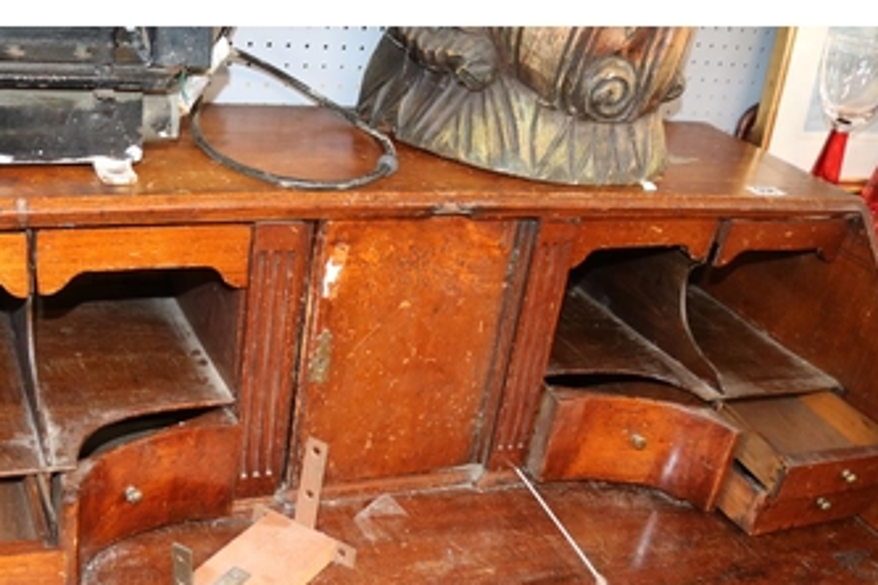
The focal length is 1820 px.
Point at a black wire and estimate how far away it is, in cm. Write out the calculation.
Pixel: (320, 101)
Endpoints: (196, 101), (396, 167)
Apparent size = √((396 - 196)² + (167 - 101)²) = 211 px
Real size ≈ 19.5 cm
Depth = focal length × real size / apparent size = 1820 × 19.5 / 211 = 168.2 cm
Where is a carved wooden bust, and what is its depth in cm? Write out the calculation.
Pixel: (531, 96)
Endpoints: (362, 88), (673, 98)
Apparent size = √((673 - 362)² + (98 - 88)²) = 311 px
Real size ≈ 28.9 cm
Depth = focal length × real size / apparent size = 1820 × 28.9 / 311 = 169.1 cm
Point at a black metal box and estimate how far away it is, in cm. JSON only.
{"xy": [17, 90], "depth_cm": 152.7}
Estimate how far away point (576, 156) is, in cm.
169.7
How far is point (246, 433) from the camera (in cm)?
169.7
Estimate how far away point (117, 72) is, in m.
1.54
